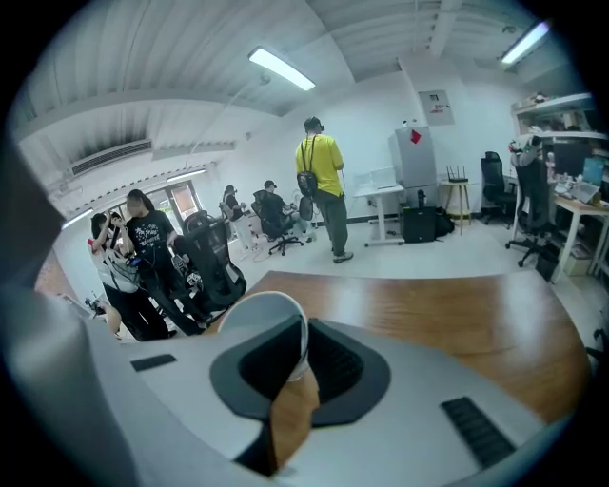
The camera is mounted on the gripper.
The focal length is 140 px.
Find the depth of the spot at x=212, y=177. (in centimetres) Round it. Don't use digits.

four hundred thirty centimetres

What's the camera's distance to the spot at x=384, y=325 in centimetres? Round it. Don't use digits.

twenty-seven centimetres

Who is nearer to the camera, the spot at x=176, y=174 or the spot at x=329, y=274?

the spot at x=329, y=274

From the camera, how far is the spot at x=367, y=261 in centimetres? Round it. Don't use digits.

one hundred sixty-seven centimetres

